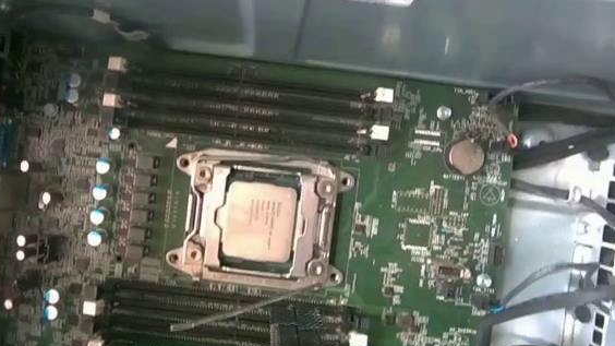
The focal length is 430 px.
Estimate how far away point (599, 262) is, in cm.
26.0
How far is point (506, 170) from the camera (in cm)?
25.4
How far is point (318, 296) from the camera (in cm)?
25.4
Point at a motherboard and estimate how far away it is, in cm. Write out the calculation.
Position in the image: (203, 187)
Edge pixels: (14, 228), (503, 255)
Size in pixels = √((503 − 14)² + (255 − 228)²) = 490 px
Physical size ≈ 28.8 cm
Distance = focal length × physical size ÷ size in pixels = 430 × 28.8 ÷ 490 = 25.3 cm
